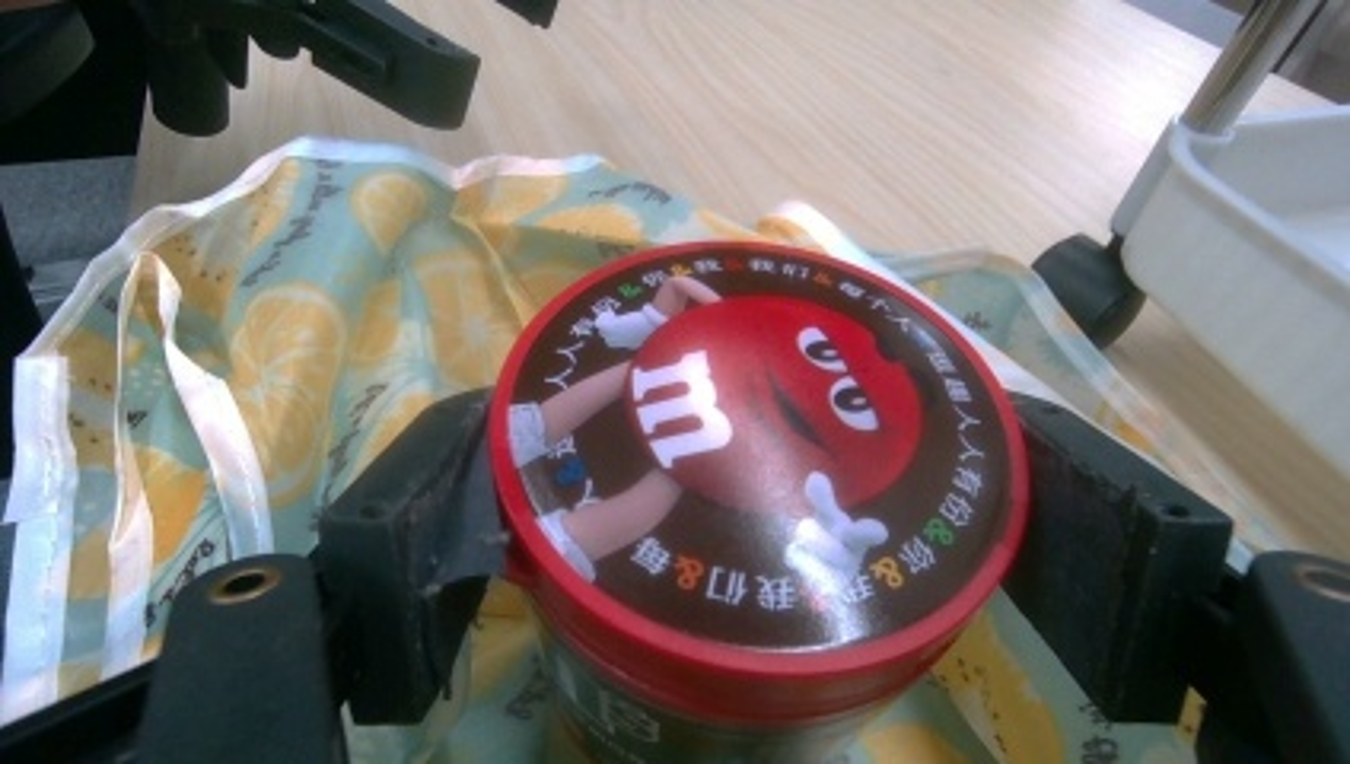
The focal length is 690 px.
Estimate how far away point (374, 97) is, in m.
0.188
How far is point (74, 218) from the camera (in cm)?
130.8
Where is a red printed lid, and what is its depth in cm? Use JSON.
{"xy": [762, 469], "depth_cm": 7.5}
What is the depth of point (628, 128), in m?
0.318
